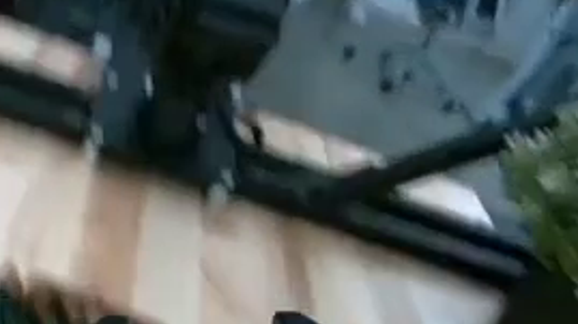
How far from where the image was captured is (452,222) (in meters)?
0.674

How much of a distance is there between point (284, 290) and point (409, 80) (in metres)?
3.701

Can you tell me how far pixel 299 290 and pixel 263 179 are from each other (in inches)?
4.42

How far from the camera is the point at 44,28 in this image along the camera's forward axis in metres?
2.329

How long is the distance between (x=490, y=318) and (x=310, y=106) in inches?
108.00

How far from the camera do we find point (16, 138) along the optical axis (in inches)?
19.90

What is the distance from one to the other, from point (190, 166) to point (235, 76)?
7.9cm

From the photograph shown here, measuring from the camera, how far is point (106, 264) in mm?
432

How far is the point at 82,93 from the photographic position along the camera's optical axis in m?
0.569

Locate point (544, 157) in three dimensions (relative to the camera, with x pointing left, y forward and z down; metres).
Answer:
(-0.164, 0.505, -0.001)

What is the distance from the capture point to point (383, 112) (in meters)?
3.636

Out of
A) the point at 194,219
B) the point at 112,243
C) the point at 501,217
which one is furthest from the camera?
the point at 501,217

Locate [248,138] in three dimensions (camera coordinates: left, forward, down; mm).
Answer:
(39, 630, -20)

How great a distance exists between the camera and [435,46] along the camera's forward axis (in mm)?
4172

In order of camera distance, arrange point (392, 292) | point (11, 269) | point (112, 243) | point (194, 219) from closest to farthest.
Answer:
point (11, 269)
point (112, 243)
point (194, 219)
point (392, 292)

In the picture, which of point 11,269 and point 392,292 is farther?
point 392,292

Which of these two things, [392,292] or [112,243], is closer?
[112,243]

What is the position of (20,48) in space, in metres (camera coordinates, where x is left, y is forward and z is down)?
(0.247, 0.619, -0.107)

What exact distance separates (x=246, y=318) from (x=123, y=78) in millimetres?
259

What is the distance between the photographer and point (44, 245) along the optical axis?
1.370ft

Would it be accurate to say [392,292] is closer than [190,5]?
No

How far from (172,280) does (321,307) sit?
4.38 inches

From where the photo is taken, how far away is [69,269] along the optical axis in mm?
411
